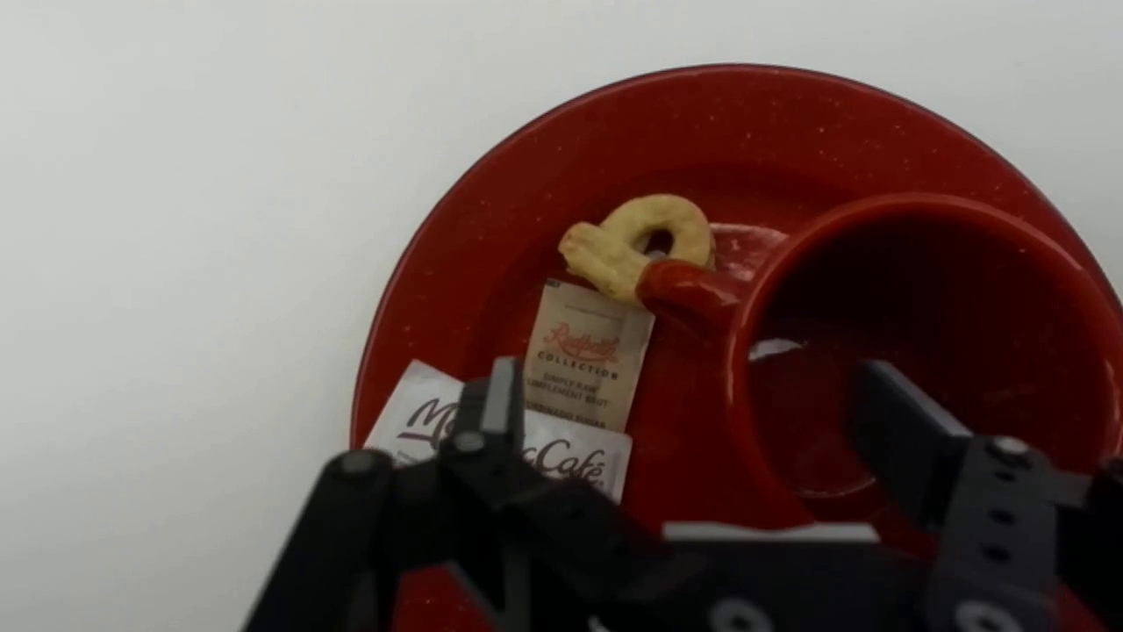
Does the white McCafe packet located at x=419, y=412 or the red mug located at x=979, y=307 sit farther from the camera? That would be the white McCafe packet.
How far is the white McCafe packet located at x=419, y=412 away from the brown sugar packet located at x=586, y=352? Around 6.2 cm.
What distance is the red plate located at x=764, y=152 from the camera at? Roughly 22.5 cm from the viewpoint.
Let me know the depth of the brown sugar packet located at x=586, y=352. About 23.1 cm.
